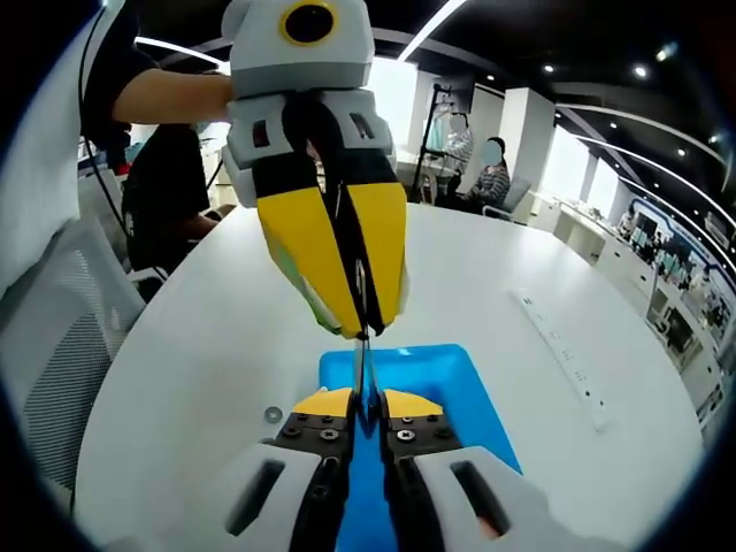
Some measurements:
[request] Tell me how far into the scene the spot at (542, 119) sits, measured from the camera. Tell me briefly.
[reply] Roughly 2.622 meters.
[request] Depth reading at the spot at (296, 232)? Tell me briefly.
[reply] About 0.068 meters.
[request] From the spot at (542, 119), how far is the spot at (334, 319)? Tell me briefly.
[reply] 4.774 meters or so.
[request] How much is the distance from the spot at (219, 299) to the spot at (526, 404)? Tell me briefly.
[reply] It's about 0.386 meters.
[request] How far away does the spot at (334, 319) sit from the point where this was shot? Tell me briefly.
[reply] 0.066 meters from the camera.
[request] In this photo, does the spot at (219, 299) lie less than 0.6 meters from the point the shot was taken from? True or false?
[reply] true
